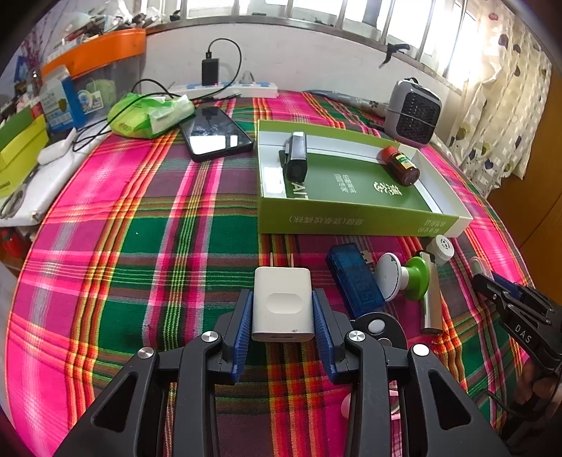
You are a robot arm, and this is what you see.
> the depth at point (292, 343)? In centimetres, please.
Approximately 11.5 centimetres
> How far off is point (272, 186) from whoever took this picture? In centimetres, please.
Approximately 19.5 centimetres
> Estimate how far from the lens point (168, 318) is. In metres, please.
Approximately 0.113 metres
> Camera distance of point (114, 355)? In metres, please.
Approximately 0.089 metres
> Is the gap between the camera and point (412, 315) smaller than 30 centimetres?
Yes
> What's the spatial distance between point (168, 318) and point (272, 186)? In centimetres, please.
Approximately 14.0 centimetres
